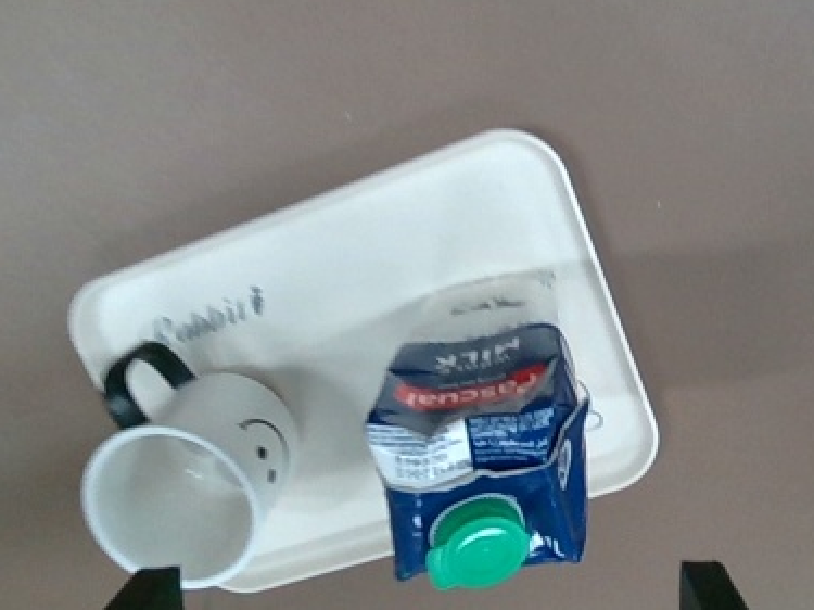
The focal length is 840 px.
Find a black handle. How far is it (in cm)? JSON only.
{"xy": [157, 354], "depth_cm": 47.0}
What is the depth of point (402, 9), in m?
0.434
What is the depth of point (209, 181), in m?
0.468
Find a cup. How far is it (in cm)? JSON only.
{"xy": [181, 489], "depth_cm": 47.7}
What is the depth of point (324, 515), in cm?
51.9
